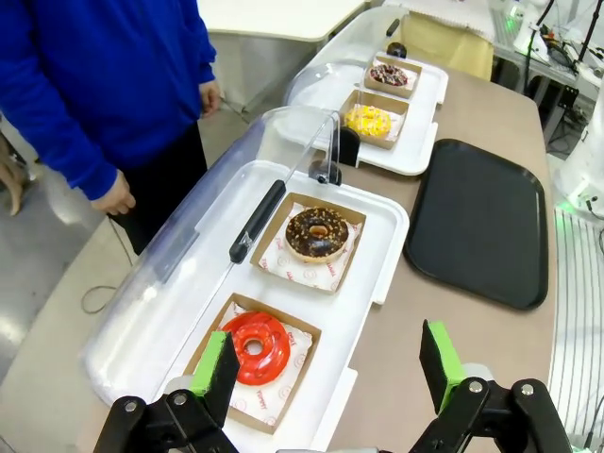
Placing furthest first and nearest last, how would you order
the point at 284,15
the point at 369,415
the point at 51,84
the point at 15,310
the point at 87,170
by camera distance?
the point at 15,310 → the point at 284,15 → the point at 87,170 → the point at 51,84 → the point at 369,415

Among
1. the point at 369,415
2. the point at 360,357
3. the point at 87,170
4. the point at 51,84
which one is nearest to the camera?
the point at 369,415

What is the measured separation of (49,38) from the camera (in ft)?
1.296

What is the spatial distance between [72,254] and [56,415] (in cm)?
85.5

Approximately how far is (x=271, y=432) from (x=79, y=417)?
131.3cm

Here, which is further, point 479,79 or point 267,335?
point 479,79

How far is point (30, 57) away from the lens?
1.279ft

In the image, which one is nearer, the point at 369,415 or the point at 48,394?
the point at 369,415

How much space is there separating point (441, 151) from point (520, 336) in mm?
397

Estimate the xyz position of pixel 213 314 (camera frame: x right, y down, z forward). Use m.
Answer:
(-0.123, 0.116, 0.458)

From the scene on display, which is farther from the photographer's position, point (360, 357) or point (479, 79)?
point (479, 79)

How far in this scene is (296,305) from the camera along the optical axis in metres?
0.465

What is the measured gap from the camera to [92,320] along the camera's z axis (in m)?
1.359

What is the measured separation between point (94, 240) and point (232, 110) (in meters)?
1.153

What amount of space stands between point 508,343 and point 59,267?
6.345ft

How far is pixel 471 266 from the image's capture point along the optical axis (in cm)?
50.0

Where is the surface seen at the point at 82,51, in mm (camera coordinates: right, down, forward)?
(-381, -313, 448)

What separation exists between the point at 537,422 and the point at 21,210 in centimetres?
256.9

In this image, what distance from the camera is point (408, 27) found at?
123.7 cm

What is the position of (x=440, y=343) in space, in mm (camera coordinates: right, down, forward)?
(51, 41, 114)

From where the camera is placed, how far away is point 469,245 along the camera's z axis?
0.523 meters

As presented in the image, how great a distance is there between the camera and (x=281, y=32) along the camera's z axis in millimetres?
998

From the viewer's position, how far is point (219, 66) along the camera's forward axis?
5.759 feet
